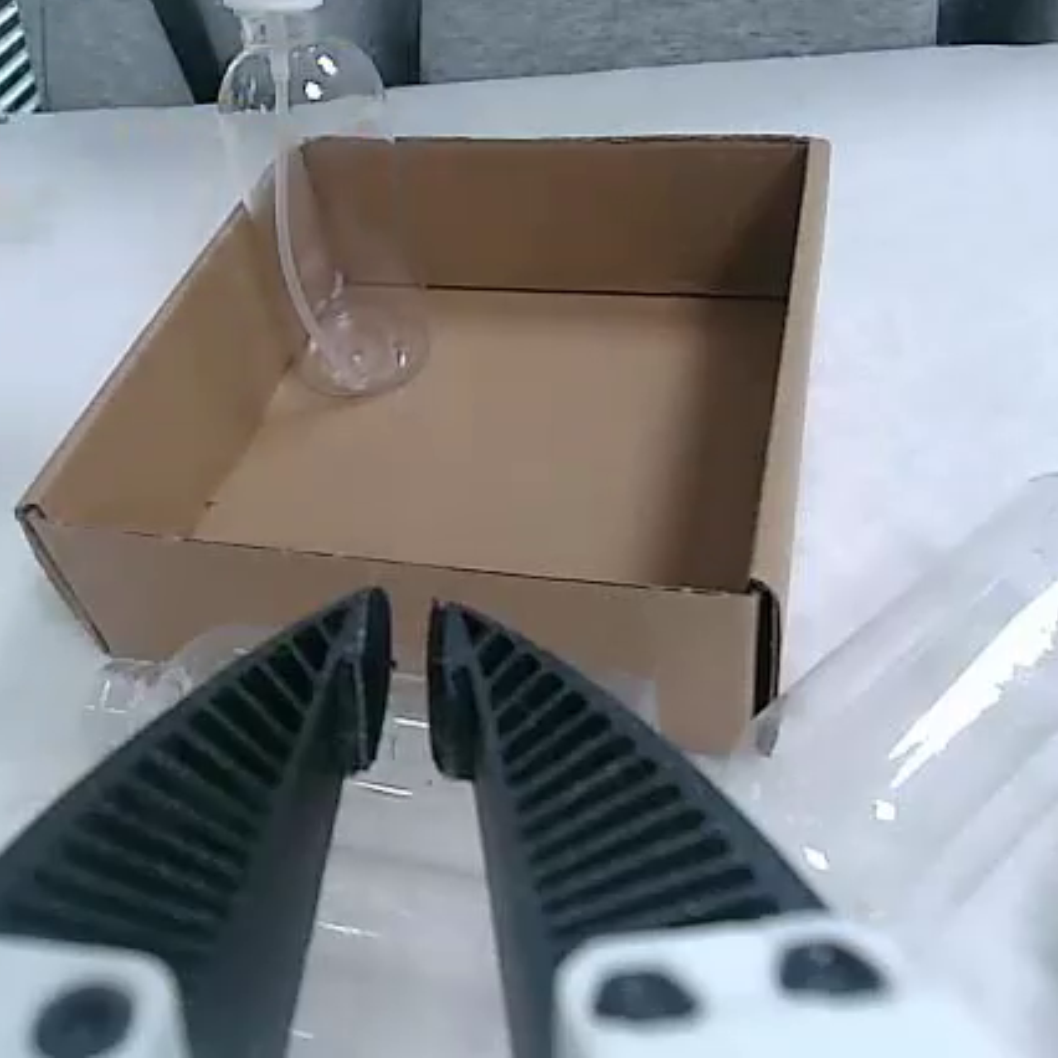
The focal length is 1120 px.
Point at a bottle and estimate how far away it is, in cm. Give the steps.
Location: (301, 113)
Edge pixels: (226, 144), (382, 114)
Size in the image = √((382 - 226)² + (144 - 114)²) = 159 px
True size ≈ 4.4 cm
Distance from the camera = focal length · true size / size in the image = 1120 · 4.4 / 159 = 31.0 cm
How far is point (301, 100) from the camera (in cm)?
29.9
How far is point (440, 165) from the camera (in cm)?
34.8
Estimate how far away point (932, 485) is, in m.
0.289
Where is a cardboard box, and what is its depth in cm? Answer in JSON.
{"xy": [577, 475], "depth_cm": 30.9}
